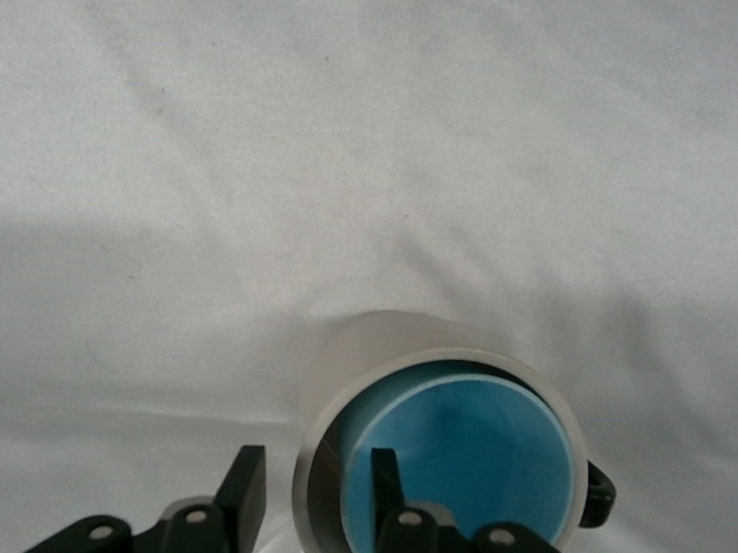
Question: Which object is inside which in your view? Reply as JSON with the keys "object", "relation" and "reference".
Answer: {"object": "blue cup", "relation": "in", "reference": "cream mug"}

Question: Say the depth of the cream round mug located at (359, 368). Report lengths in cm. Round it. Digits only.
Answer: 17

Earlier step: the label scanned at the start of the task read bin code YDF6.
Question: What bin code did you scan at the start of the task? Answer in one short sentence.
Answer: The bin code I scanned was YDF6.

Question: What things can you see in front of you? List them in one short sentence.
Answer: I can see a cream mug, a blue cup, a pale cloth and my black gripper fingers.

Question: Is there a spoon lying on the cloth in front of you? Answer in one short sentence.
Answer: No, there is no spoon on the cloth.

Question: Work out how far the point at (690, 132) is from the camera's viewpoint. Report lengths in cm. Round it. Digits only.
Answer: 25

